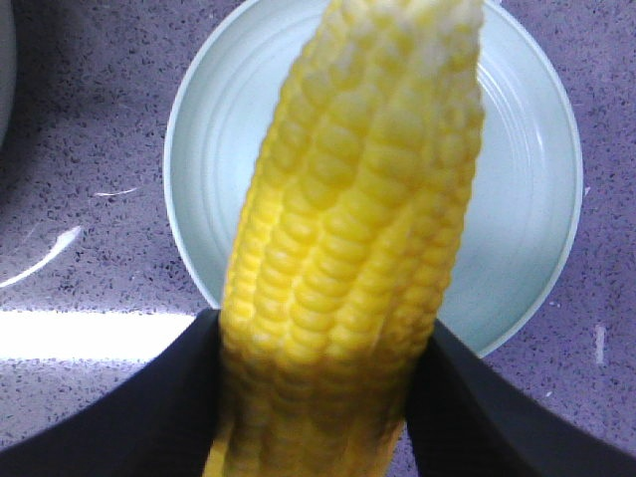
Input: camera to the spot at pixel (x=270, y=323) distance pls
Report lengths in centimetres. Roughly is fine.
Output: Looks like 10 cm.
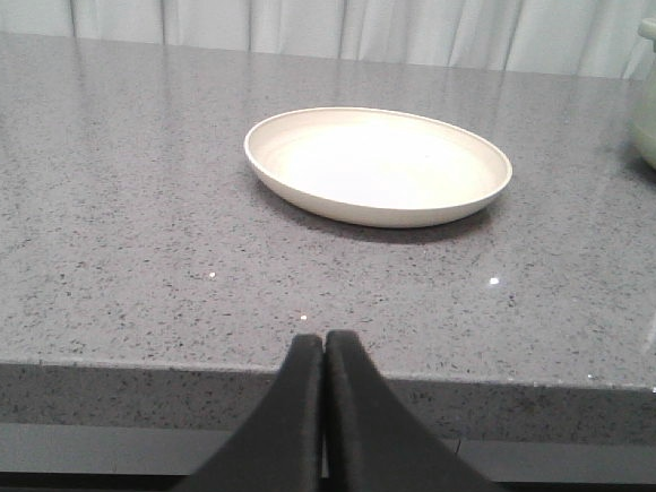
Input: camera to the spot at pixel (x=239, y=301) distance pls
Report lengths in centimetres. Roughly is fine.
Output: Looks like 29 cm.
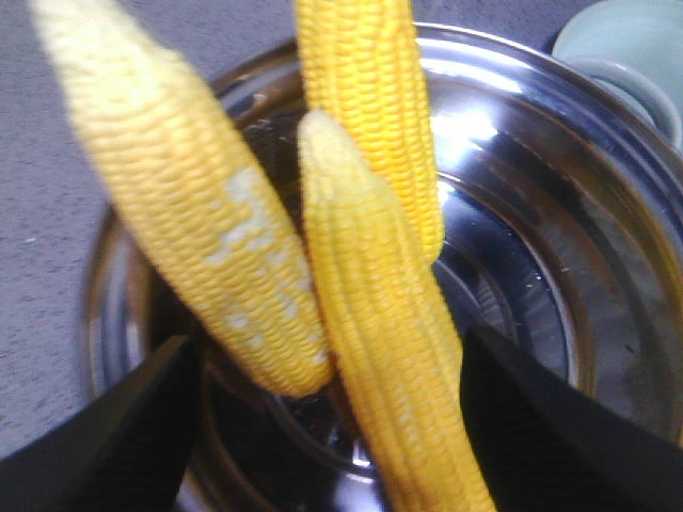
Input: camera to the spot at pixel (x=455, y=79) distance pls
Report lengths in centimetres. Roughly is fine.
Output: Looks like 24 cm.
